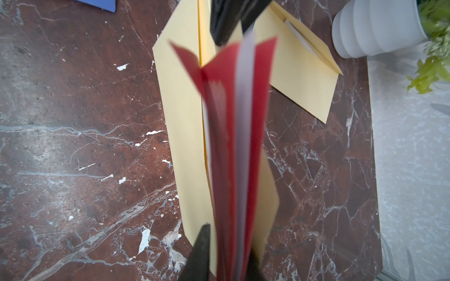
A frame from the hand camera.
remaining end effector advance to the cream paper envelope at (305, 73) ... 255 mm.
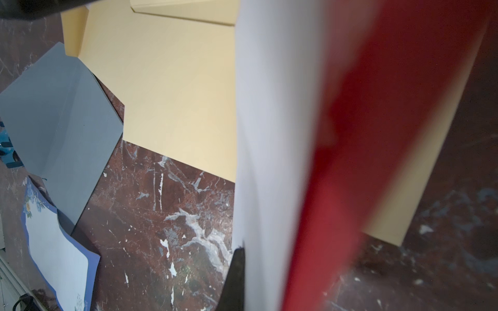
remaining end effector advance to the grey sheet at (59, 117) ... 166 mm.
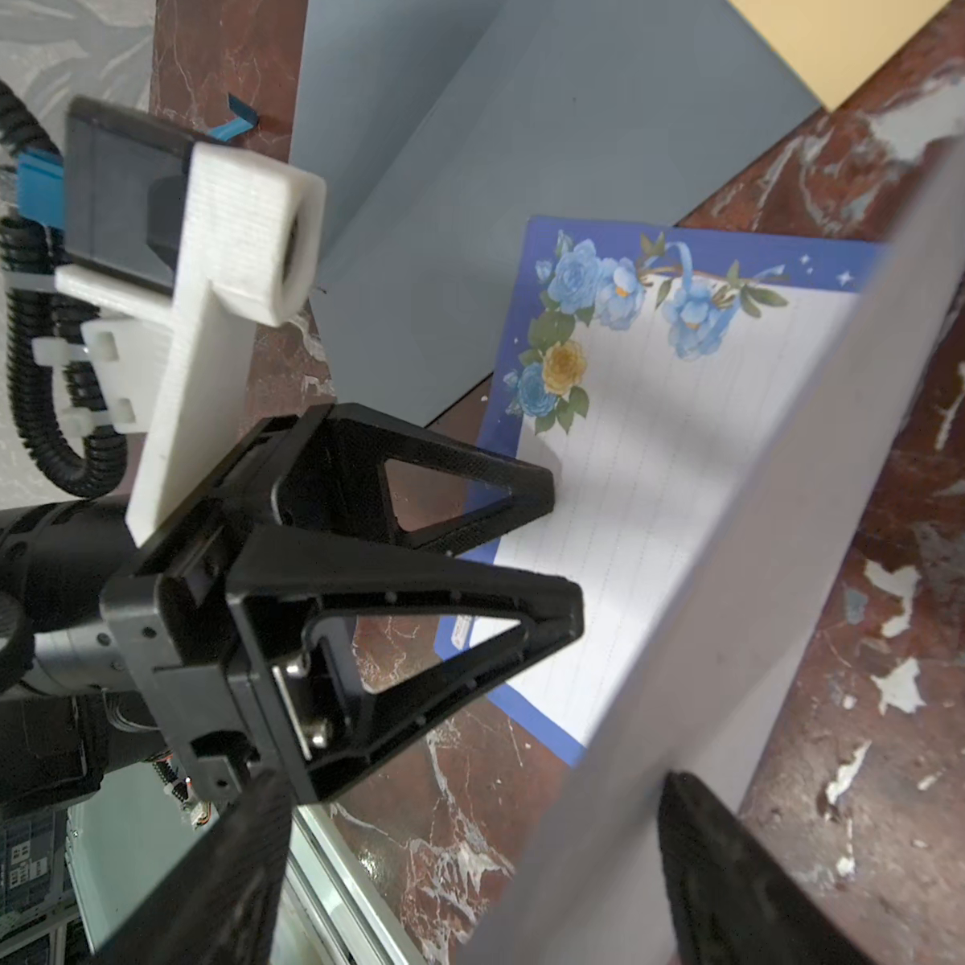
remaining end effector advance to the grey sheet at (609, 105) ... 144 mm.
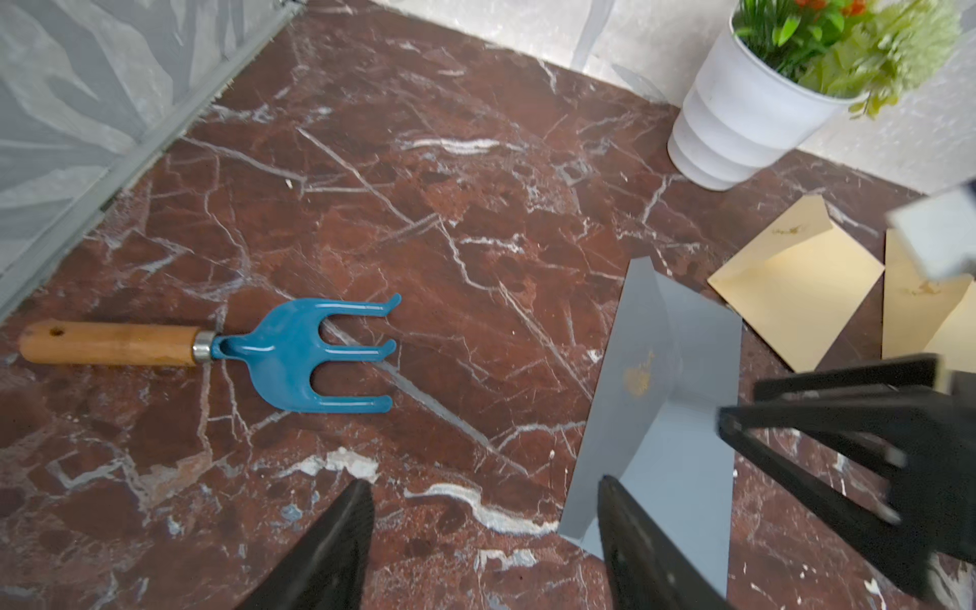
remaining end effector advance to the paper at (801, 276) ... 262 mm.
